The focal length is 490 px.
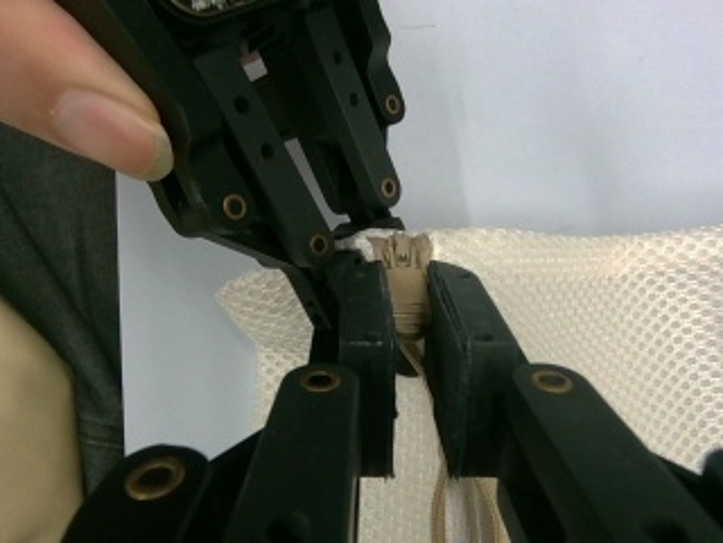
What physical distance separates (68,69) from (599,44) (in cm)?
18.5

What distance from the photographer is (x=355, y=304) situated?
3.31 inches

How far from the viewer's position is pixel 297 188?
0.11 meters

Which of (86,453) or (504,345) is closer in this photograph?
(504,345)

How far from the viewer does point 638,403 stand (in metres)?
0.16

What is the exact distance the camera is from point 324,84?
0.406 feet

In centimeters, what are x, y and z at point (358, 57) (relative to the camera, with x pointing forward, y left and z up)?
(13.3, 0.1, 5.8)

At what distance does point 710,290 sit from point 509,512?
12.9 cm

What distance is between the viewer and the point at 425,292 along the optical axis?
0.10 metres

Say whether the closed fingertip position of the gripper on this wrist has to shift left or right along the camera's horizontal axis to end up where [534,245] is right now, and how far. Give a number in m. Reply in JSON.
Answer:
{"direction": "right", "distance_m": 0.049}

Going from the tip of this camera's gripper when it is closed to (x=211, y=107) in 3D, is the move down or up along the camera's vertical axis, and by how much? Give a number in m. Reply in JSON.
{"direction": "up", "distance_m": 0.041}

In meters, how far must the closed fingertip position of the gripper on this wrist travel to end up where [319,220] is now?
0.03

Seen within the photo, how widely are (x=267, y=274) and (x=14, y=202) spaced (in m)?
0.17

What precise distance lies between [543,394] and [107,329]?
240 millimetres

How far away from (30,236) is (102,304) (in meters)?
0.05

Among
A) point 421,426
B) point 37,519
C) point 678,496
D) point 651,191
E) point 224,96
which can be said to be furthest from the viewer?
point 37,519

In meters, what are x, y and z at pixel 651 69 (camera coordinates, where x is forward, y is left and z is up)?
(0.188, -0.112, 0.078)

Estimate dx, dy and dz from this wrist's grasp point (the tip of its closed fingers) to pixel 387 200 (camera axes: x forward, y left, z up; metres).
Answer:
(0.022, 0.002, 0.028)

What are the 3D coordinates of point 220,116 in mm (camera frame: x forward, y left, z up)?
(99, 28, 31)

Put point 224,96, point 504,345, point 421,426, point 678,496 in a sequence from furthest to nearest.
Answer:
point 421,426 > point 224,96 > point 504,345 > point 678,496

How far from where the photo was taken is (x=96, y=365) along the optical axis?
24.7cm

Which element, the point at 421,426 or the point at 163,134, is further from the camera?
the point at 421,426

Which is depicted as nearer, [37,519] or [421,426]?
[421,426]

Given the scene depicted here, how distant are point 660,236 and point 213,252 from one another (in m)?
0.15

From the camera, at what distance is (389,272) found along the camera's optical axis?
98mm

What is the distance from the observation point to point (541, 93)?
0.18m

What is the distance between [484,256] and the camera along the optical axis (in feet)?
0.54
